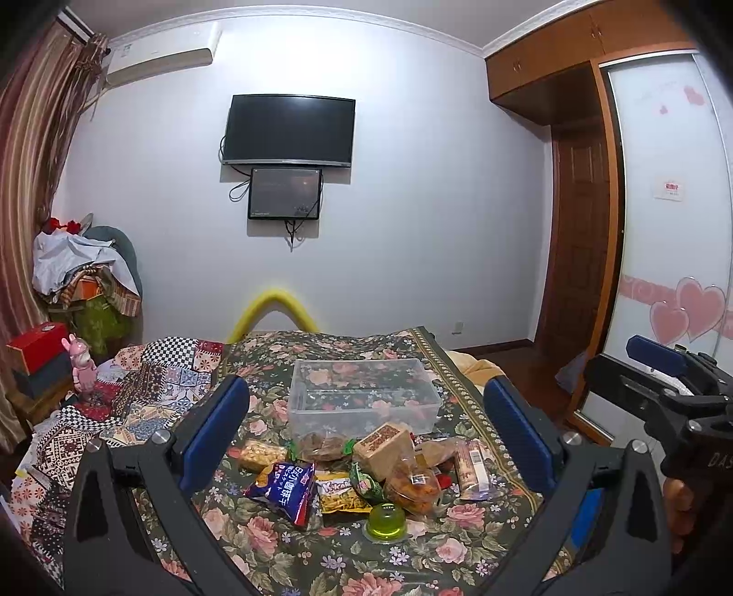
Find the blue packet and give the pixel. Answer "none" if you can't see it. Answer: (284, 491)
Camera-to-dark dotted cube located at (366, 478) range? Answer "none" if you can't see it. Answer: none
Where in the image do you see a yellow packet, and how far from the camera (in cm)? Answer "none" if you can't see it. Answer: (341, 498), 28.5 cm
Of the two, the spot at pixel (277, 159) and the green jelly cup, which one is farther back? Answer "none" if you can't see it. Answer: the spot at pixel (277, 159)
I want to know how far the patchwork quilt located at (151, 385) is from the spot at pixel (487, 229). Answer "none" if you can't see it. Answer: 213.6 cm
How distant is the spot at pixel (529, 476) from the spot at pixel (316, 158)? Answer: 158.7 cm
